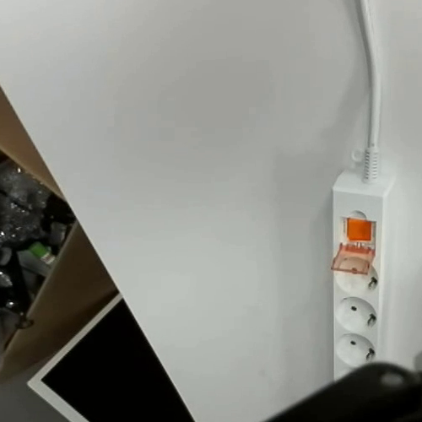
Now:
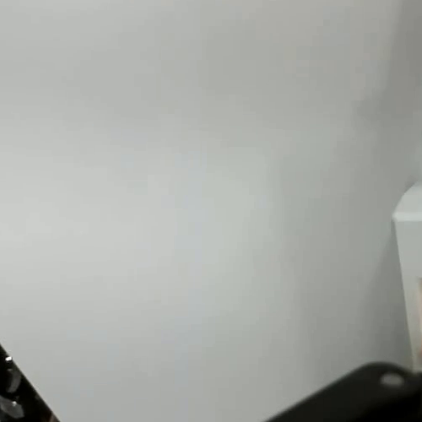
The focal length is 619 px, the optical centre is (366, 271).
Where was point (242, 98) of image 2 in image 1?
[262, 116]
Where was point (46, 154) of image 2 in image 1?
[142, 123]
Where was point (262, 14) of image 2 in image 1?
[279, 80]
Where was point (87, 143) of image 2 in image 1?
[169, 121]
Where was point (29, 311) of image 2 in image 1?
[107, 207]
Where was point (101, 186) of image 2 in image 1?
[172, 145]
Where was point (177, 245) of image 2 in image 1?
[211, 182]
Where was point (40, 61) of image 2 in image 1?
[151, 75]
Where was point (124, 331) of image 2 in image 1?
[168, 226]
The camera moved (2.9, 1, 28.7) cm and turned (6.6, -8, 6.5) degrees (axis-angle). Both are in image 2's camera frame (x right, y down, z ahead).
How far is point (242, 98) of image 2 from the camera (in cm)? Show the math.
Match in image 1: (262, 116)
Lens distortion: small
Without the rotation = (262, 116) rotated by (-6.6, 8, -6.5) degrees = (338, 199)
Parallax in y = 199 − 98 = 101 px
Pixels from centre = 199 − 271 = -72 px
Depth = (focal length × move down − pixels from centre × move ahead) / parallax = (619 × 1 − (-72) × 28.7) / 101 = (619 − (-2066.4)) / 101 = 2685.4 / 101 = 26.6 cm
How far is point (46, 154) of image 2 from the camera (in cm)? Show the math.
Match in image 1: (142, 123)
Lens distortion: small
Without the rotation = (142, 123) rotated by (-6.6, 8, -6.5) degrees = (228, 221)
Parallax in x = 228 − 46 = 182 px
Pixels from centre = 228 − 366 = -138 px
Depth = (focal length × move right − pixels from centre × move ahead) / parallax = (619 × 2.9 − (-138) × 28.7) / 182 = (1795.1 − (-3960.6)) / 182 = 5755.7 / 182 = 31.6 cm
